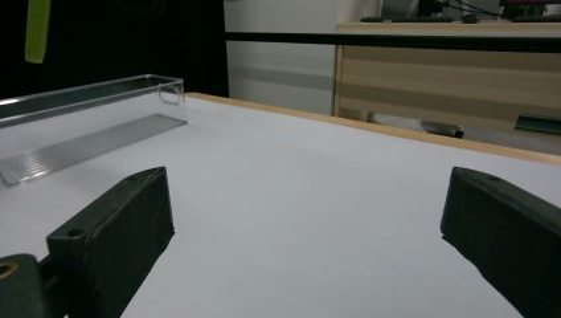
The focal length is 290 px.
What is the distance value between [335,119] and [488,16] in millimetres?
1548

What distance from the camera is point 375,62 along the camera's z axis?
140.8cm

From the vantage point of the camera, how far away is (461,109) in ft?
4.237

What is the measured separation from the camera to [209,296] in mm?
189

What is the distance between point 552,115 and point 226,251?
1.456 meters

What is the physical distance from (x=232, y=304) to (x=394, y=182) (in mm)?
213

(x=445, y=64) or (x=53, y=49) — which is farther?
(x=445, y=64)

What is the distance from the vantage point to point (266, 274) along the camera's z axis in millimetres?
203

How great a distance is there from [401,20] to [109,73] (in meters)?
1.388

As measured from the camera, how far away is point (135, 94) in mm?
410

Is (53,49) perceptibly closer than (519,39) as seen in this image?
No

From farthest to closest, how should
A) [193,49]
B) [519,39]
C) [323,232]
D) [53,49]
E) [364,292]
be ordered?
[193,49], [53,49], [519,39], [323,232], [364,292]

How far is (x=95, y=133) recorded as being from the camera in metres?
0.380

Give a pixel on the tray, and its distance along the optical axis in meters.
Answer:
(85, 149), 0.374 meters

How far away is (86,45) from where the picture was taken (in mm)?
1096

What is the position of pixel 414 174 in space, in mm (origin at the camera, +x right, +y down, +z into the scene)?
(154, 18, 327)

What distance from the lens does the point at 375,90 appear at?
146.8 centimetres

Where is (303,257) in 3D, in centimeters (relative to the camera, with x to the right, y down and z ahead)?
(1.8, 7.5, 21.7)
